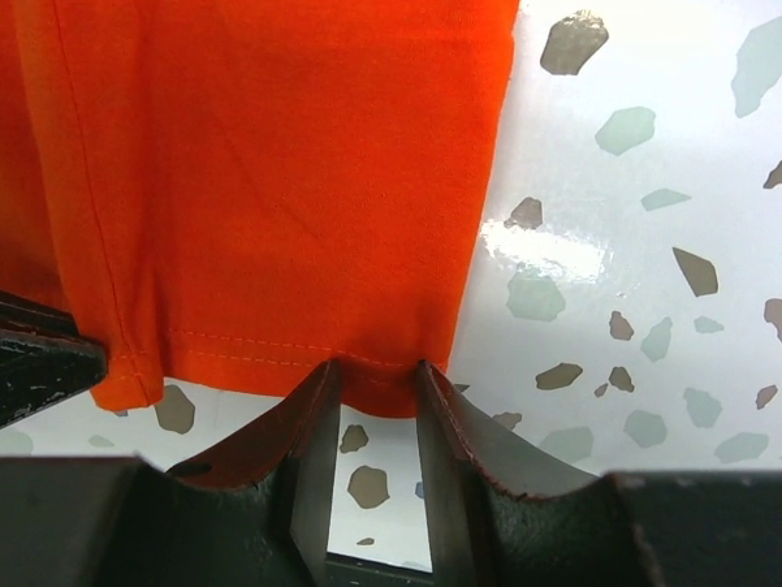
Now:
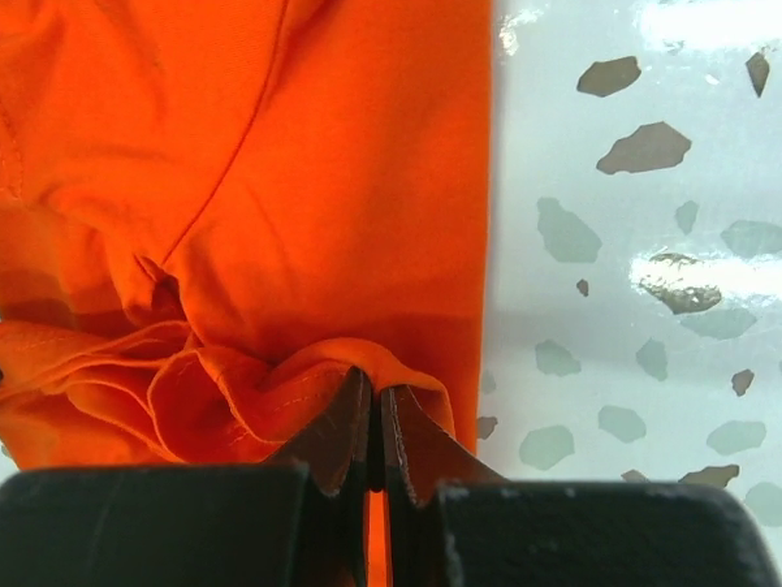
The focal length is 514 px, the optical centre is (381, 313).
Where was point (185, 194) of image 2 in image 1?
out of view
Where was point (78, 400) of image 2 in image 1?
out of view
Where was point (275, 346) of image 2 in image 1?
out of view
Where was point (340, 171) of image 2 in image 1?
out of view
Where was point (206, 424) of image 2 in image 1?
out of view
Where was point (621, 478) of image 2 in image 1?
on the gripper
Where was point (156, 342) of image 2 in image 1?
out of view
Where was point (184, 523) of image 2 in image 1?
on the gripper
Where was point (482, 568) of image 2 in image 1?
on the gripper
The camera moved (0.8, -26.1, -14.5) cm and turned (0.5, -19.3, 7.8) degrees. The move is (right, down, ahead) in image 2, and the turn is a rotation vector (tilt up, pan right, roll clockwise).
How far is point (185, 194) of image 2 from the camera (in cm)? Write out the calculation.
Same point in image 1: out of view, so can't triangulate
Depth by eye: about 15.7 cm
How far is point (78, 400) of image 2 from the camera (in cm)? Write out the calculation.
Same point in image 1: out of view, so can't triangulate
Depth by eye: about 18.1 cm
